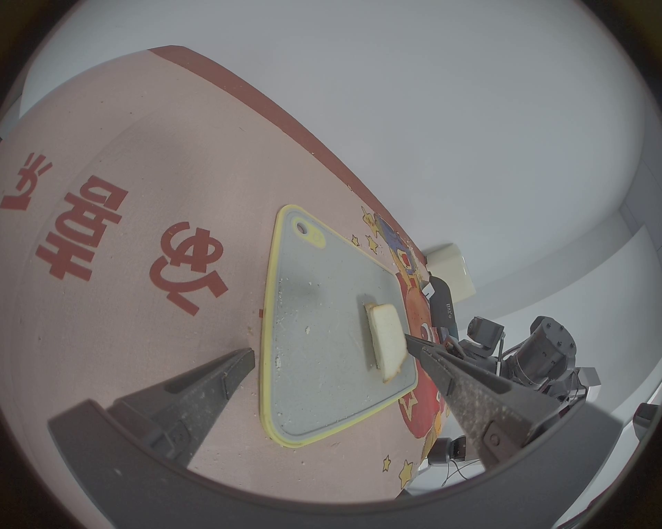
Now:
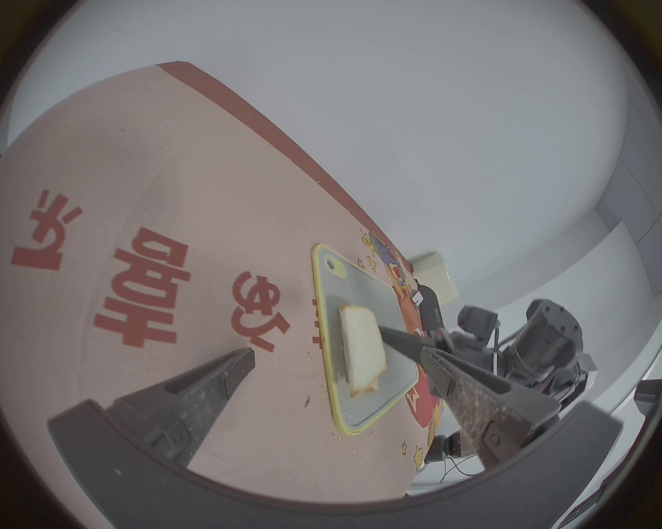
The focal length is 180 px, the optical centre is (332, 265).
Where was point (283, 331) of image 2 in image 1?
[217, 294]
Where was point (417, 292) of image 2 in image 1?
[428, 284]
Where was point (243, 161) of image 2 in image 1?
[218, 123]
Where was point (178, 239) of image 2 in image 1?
[121, 185]
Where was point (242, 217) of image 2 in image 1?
[198, 170]
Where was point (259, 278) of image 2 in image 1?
[199, 230]
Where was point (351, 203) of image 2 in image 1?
[355, 181]
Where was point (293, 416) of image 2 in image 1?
hidden
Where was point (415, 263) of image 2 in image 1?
[431, 255]
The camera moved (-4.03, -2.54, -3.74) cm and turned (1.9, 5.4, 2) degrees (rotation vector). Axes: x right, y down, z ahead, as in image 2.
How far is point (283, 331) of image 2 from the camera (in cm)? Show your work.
Same point in image 1: (217, 294)
Lens distortion: too large to triangulate
Depth ≈ 12.4 cm
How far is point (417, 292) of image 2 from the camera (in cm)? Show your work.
Same point in image 1: (428, 284)
Lens distortion: too large to triangulate
Depth ≈ 52.2 cm
